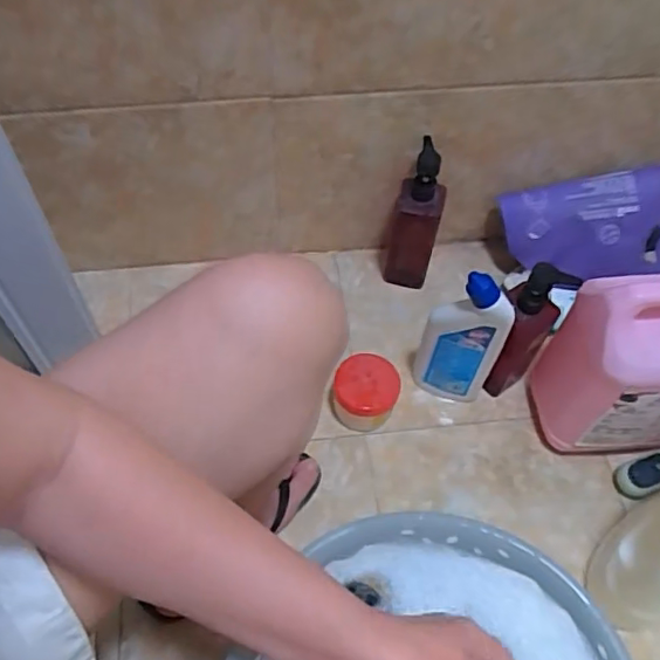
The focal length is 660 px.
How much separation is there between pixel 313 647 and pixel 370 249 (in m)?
0.55

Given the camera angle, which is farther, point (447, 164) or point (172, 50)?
point (447, 164)

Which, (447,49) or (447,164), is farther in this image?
(447,164)

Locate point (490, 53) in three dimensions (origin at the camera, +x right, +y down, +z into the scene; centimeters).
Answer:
(14.7, -25.4, 60.2)

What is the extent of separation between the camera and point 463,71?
614 millimetres

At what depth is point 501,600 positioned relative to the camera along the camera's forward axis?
48.9cm

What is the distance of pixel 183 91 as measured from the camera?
566 millimetres

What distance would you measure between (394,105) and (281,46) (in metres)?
0.14

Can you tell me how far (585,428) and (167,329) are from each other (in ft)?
1.54

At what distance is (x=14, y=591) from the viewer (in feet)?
1.22

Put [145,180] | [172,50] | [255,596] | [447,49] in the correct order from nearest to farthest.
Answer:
[255,596]
[172,50]
[447,49]
[145,180]

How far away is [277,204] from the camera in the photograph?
2.393ft

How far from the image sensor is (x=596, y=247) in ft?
2.49

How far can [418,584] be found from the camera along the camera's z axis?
0.50 meters

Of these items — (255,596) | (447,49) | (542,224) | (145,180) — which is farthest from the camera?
(542,224)

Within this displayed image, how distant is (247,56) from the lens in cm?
54.2

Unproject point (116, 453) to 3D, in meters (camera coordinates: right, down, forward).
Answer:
(-0.105, 0.061, 0.323)

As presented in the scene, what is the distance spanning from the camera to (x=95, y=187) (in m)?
0.65

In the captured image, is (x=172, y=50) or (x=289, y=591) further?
(x=172, y=50)

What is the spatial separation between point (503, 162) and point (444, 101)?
13.0 cm

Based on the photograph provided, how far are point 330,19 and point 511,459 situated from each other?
48.9 cm

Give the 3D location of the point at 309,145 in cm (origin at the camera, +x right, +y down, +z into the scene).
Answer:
(-2.1, -18.5, 66.0)

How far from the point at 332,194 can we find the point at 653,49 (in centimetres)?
34.1
